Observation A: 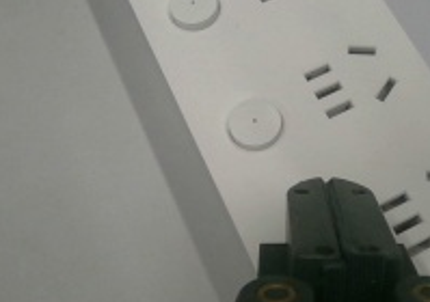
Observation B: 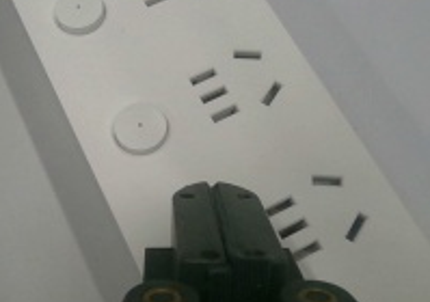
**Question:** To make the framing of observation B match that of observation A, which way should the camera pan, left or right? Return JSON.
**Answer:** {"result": "left"}

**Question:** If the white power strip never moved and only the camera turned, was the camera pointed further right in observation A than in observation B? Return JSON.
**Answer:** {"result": "no"}

